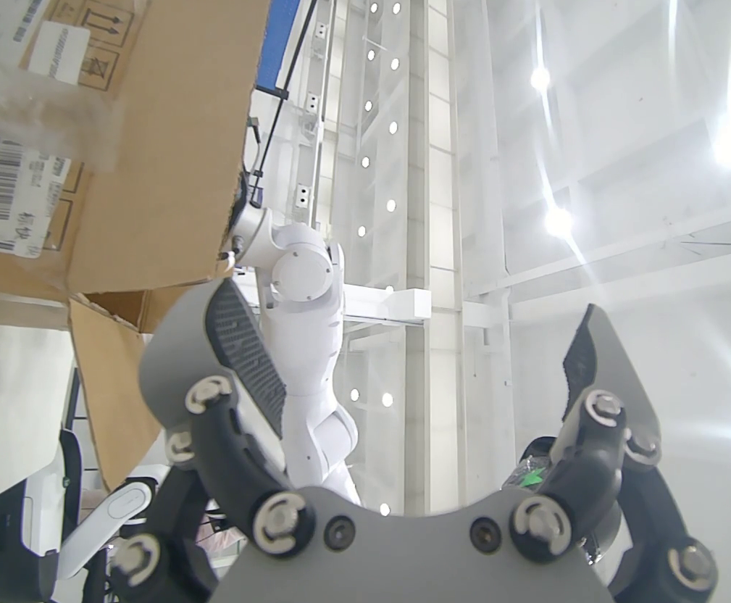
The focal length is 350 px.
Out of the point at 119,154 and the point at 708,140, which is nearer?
the point at 119,154

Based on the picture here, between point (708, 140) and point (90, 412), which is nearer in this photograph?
point (90, 412)

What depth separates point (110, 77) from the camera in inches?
9.10

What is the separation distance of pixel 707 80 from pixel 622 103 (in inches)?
29.32

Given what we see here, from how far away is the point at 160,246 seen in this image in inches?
7.68

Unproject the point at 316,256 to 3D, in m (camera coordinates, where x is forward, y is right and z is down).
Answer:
(0.427, -0.058, -0.055)

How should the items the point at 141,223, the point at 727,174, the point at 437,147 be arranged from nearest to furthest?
the point at 141,223 < the point at 727,174 < the point at 437,147

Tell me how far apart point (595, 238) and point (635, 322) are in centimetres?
93.7

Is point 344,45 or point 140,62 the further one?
point 344,45

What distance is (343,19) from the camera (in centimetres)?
644.7

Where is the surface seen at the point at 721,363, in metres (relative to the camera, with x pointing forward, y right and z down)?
(2.328, 2.839, 0.514)

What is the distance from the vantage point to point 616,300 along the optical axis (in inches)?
121.08

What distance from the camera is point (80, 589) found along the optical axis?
200.8 centimetres

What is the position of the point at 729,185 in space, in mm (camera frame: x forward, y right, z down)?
(2281, 2931, -943)

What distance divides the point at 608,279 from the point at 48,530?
14.075 ft

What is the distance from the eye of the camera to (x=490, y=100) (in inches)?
176.59

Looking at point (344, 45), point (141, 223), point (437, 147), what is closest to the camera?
point (141, 223)

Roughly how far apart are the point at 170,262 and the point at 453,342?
4912mm

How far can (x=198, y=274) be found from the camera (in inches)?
7.13

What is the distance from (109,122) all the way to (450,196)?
5.282 m

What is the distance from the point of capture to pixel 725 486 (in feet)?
7.293

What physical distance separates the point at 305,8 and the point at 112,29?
2636mm

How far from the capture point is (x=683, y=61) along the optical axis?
98.92 inches
